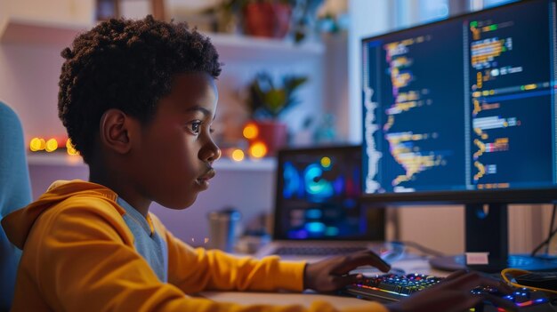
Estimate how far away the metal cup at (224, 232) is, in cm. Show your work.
Edges: (227, 207), (227, 252)
True span ≈ 13.2 cm
Apparent span = 252 − 207 = 45 px
Focal length ≈ 580 px
Depth = focal length × true span / apparent span = 580 × 13.2 / 45 = 170.1 cm
